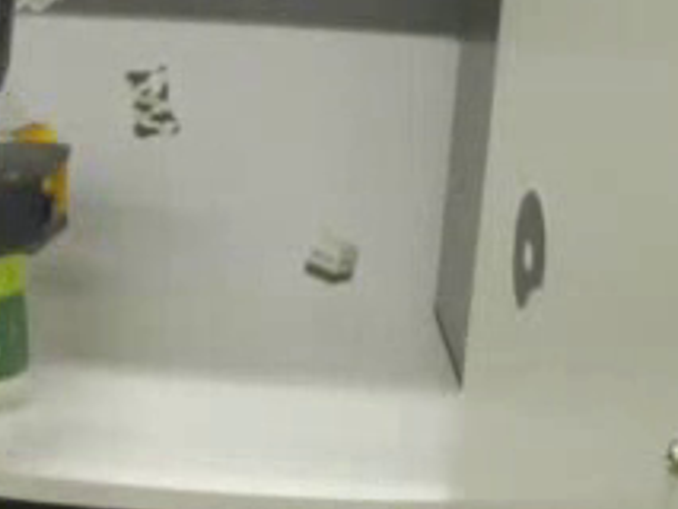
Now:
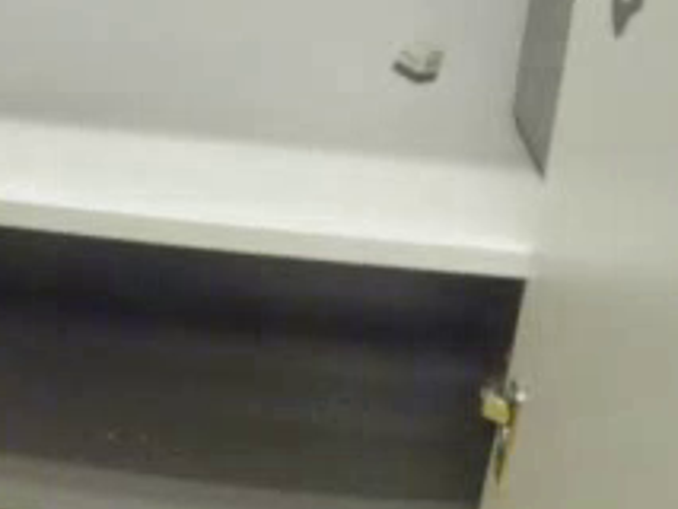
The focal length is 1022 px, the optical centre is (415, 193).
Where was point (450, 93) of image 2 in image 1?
[365, 294]
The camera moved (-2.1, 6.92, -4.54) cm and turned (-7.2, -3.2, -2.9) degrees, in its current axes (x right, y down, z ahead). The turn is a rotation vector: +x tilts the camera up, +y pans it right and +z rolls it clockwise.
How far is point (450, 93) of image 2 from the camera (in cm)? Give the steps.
In image 1: (365, 294)
Lens distortion: too large to triangulate
Estimated depth ≈ 73.1 cm
